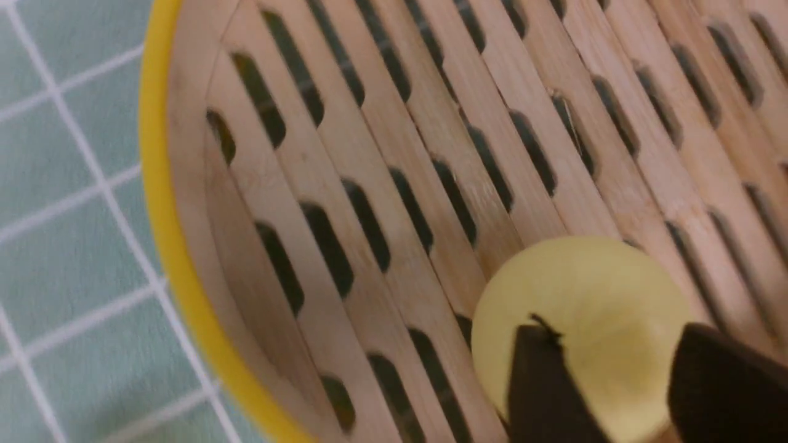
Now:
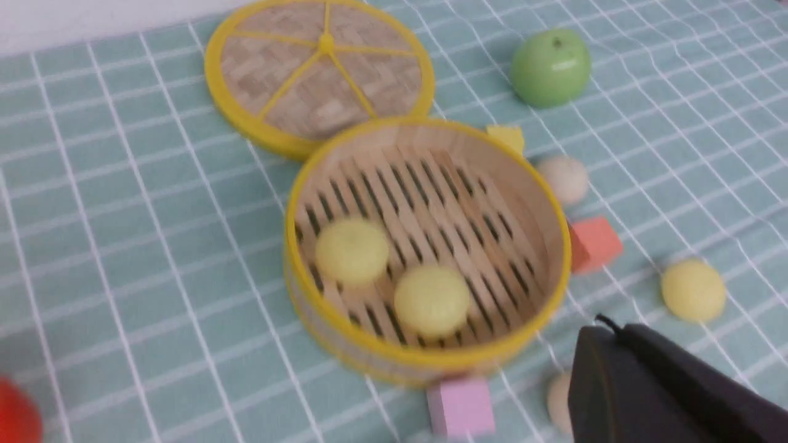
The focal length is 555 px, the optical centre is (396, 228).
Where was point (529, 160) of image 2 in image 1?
out of view
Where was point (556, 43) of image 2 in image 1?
out of view
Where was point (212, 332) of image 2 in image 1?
[72, 382]
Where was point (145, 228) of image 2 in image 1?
out of view
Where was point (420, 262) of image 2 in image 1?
[542, 183]
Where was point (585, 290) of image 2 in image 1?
out of view
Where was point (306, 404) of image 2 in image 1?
out of view
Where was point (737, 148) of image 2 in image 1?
out of view
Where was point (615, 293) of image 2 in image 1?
out of view
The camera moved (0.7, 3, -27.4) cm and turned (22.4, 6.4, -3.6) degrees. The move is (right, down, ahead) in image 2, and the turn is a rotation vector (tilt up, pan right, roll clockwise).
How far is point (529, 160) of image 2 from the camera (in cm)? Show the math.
Match in image 1: out of view, so can't triangulate
Depth ≈ 56.0 cm
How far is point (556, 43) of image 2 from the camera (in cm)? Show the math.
Match in image 1: out of view, so can't triangulate
Depth ≈ 54.6 cm
